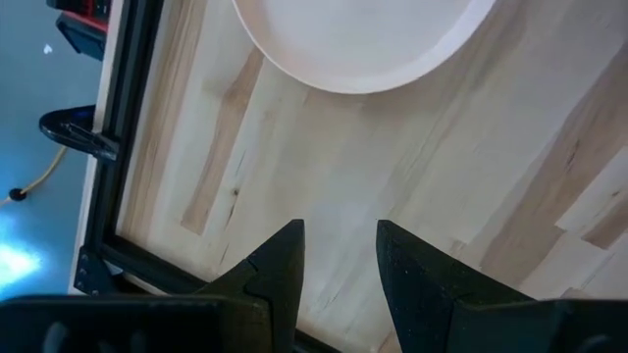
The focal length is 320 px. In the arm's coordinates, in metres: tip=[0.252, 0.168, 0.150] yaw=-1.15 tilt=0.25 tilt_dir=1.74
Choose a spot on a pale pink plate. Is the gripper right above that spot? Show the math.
Pale pink plate: at (363, 39)
Where the gripper would land: (376, 147)
Offset right in the picture ≈ -0.012 m
Offset up in the picture ≈ 0.082 m
Picture right, in the arm's axes = (cos(yaw), sin(yaw)) = (cos(-1.15), sin(-1.15)) = (0.408, -0.913)
Picture up, in the arm's axes = (-sin(yaw), cos(yaw)) = (0.913, 0.408)
Move = offset right · picture right + offset up · picture up = -0.012 · (0.408, -0.913) + 0.082 · (0.913, 0.408) = (0.070, 0.044) m
Target = tip + move = (0.252, 0.168) + (0.070, 0.044) = (0.322, 0.212) m
Length of the move = √(0.070² + 0.044²) = 0.083 m
Lined up (within 0.02 m)? 0.083 ≥ 0.02, so no
